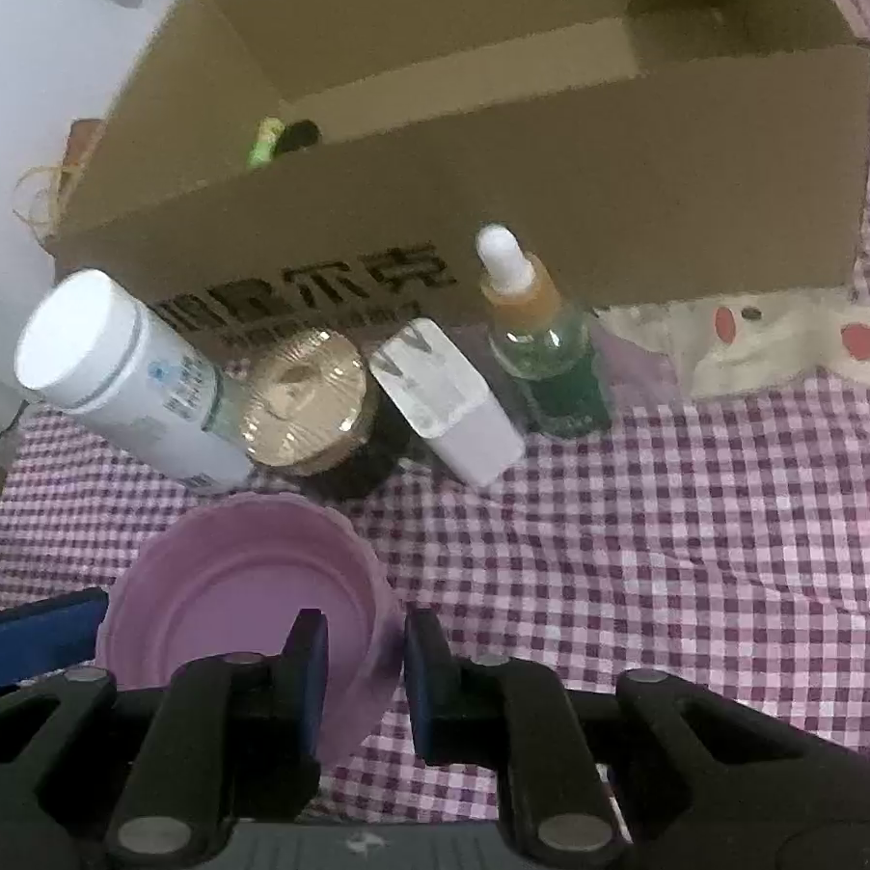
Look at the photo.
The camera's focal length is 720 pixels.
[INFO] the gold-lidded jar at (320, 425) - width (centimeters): 5.2
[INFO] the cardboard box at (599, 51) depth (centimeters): 32.9
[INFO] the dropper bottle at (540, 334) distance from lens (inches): 8.0
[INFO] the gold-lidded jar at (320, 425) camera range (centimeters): 25.3
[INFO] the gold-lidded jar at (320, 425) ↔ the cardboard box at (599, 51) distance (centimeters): 26.1
